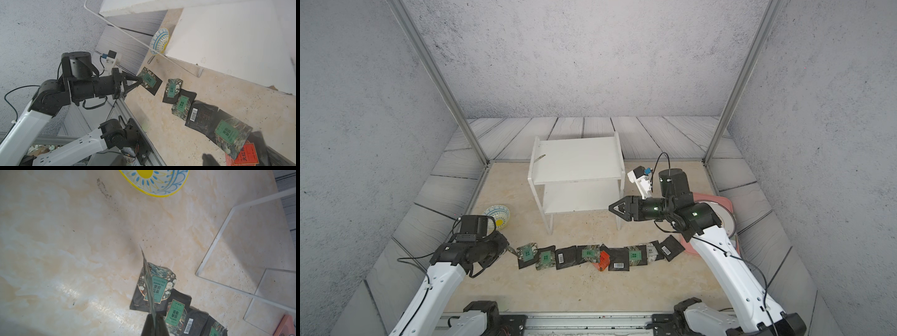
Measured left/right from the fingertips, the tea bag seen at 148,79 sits 0.061m left.
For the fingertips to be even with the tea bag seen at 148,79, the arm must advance 0.388m.
